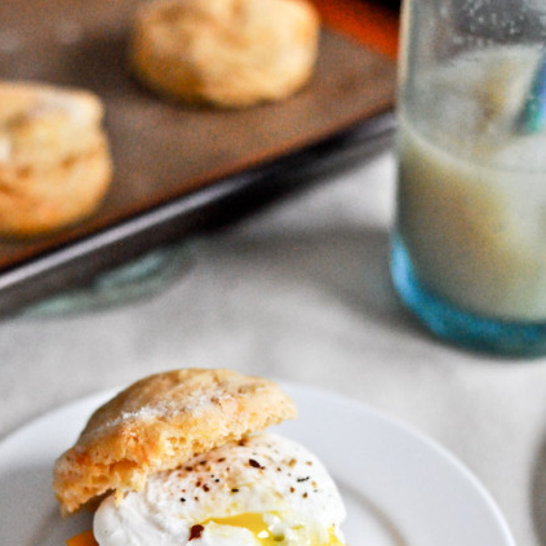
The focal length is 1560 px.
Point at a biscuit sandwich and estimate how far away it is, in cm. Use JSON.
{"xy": [205, 545], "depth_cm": 42.6}
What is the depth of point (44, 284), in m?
0.580
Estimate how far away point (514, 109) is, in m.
0.520
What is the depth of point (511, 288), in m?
0.548
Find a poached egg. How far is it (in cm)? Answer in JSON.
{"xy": [230, 536], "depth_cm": 42.7}
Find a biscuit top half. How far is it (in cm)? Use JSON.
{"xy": [164, 429], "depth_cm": 43.7}
